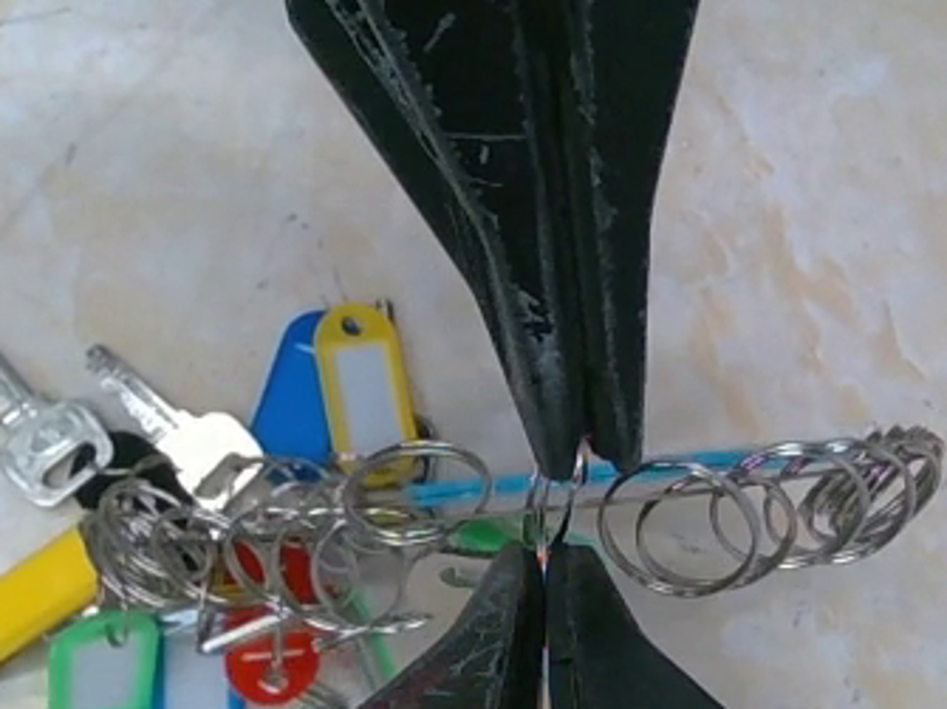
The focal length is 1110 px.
Q: If you rotated this photo by 180 degrees, would the green tag at (103, 659) be the lower of the two, compared with the blue tag at (289, 427)?
A: No.
Q: If fog creeps into the image from the bottom edge, which of the green tag at (103, 659) or the blue tag at (289, 427) is swallowed first?
A: The green tag.
Q: If the image were rotated a full 360 degrees, which side would the blue tag at (289, 427) be on, left or right?
A: Left.
Q: If the arm adds an item to the right end of the row formed by the green tag at (103, 659) and the blue tag at (289, 427), which one does it go next to, the blue tag at (289, 427) or the green tag at (103, 659)?
A: The blue tag.
